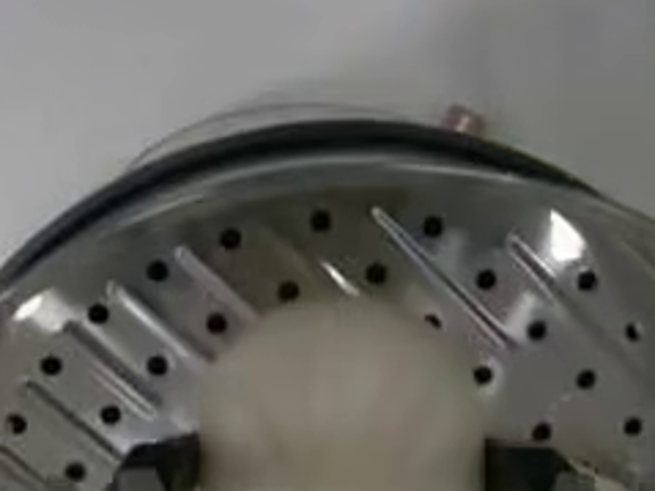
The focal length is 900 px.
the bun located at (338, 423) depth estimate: 231 mm
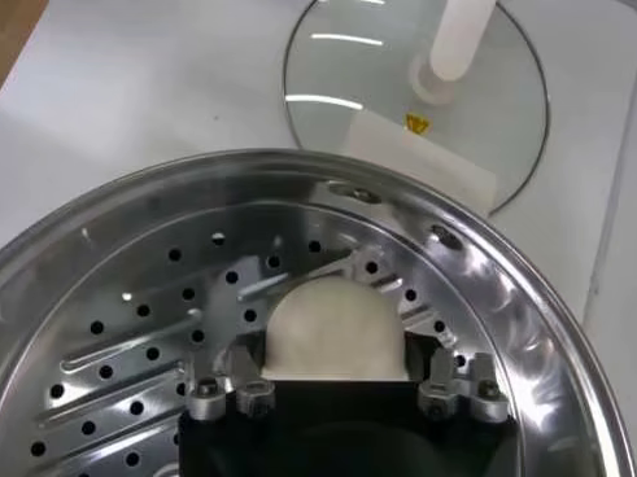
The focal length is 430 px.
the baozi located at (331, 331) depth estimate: 226 mm
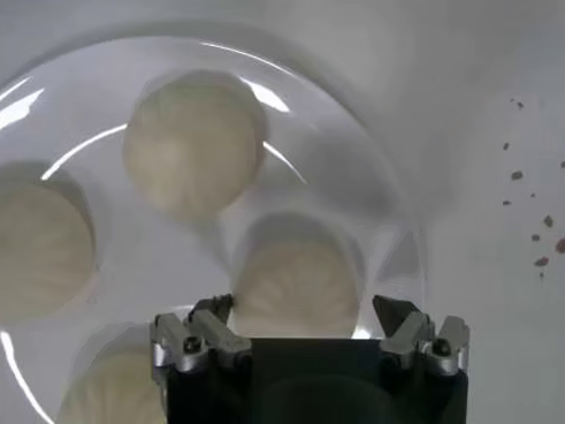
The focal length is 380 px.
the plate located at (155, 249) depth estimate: 253 mm
